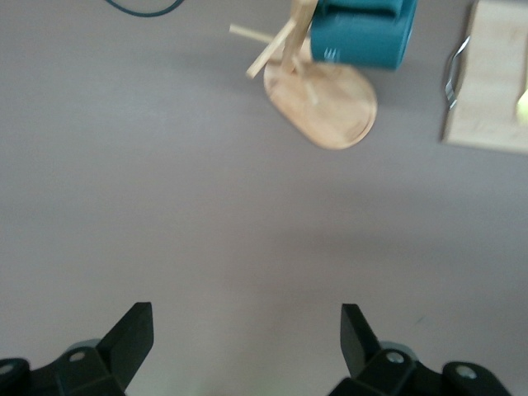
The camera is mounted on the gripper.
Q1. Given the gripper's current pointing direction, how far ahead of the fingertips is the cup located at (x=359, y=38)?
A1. 18.5 cm.

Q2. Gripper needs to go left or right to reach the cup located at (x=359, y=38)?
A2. Right.

